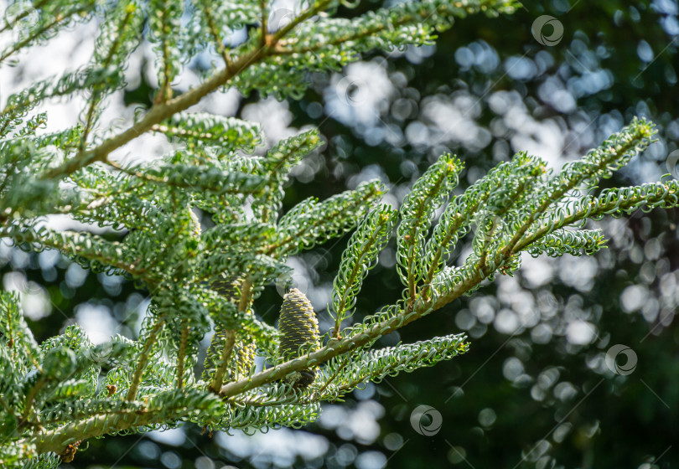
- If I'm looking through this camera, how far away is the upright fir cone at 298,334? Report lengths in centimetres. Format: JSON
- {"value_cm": 57.2}
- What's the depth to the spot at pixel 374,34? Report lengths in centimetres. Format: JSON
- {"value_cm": 42.4}
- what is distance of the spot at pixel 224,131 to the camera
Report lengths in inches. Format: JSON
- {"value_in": 17.2}
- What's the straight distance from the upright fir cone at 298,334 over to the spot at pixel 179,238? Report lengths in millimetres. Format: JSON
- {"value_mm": 137}
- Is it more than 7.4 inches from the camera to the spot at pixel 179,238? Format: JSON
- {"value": true}
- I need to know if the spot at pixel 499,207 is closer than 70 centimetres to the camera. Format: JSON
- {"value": true}
